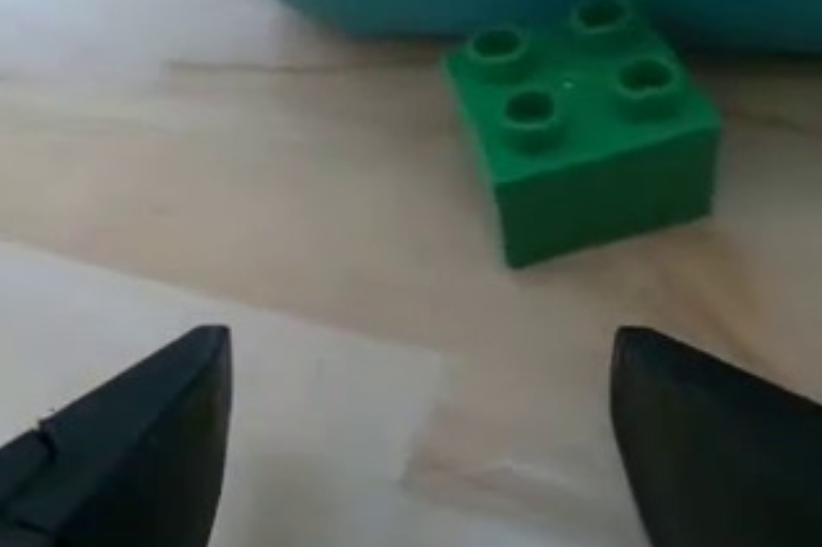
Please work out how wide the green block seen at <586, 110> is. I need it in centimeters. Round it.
3

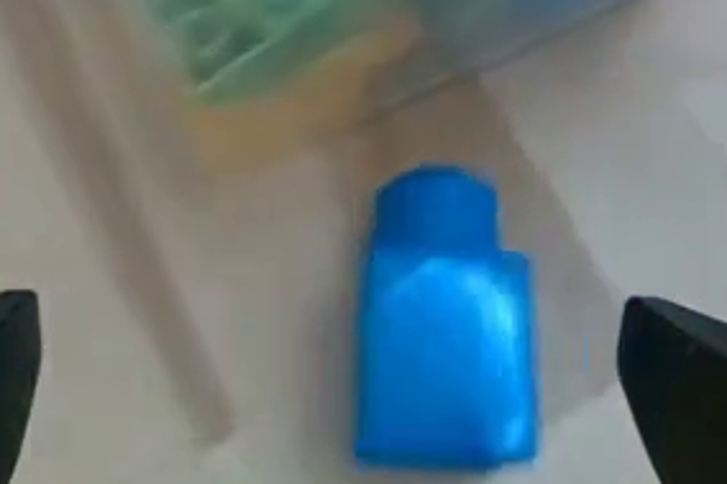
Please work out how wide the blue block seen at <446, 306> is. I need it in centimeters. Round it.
3

